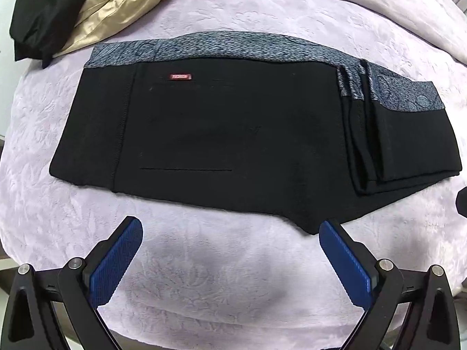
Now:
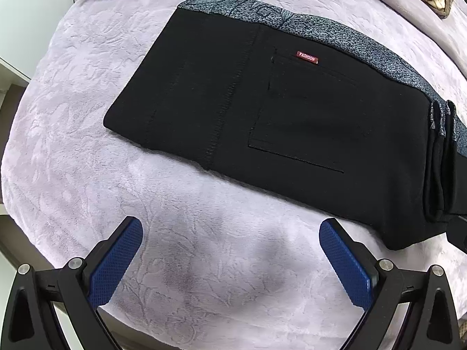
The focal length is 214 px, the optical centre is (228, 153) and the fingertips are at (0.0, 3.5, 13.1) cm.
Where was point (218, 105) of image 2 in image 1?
[114, 142]
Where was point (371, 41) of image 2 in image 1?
[245, 35]
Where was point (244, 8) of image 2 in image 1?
[127, 52]
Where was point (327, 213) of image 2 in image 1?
[224, 210]
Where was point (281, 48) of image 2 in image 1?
[157, 77]
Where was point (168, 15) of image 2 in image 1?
[79, 76]
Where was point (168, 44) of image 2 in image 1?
[81, 101]
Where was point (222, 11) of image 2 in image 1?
[111, 62]
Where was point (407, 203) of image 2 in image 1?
[316, 184]
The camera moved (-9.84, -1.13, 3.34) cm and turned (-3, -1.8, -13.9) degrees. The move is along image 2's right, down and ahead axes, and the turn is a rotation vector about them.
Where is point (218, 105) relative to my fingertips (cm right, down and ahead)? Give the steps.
Match in image 1: (114, 142)
Lens distortion: too large to triangulate
Depth: about 17.2 cm
Right of the camera = (x - centre x) * depth / focal length = (218 - 228) * 17.2 / 214 = -0.8 cm
Down from the camera = (y - centre y) * depth / focal length = (105 - 153) * 17.2 / 214 = -3.9 cm
From the fingertips = (right, down, depth) - fingertips = (-0.8, -3.9, 17.2) - (0.0, 3.5, 13.1) = (-0.8, -7.4, 4.1) cm
Between the fingers? no
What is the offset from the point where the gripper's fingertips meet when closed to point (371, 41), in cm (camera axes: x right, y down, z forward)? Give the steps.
Match in image 1: (245, 35)
Lens distortion: too large to triangulate
Depth: about 17.3 cm
Right of the camera: about 15.9 cm
Down from the camera: about -12.5 cm
From the fingertips = (right, down, depth) - fingertips = (15.9, -12.5, 17.3) - (0.0, 3.5, 13.1) = (15.9, -16.0, 4.2) cm
Between the fingers? no
